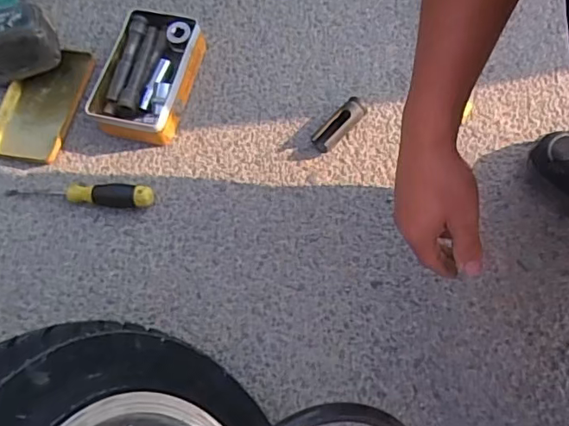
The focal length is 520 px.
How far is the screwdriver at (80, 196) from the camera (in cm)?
65.0
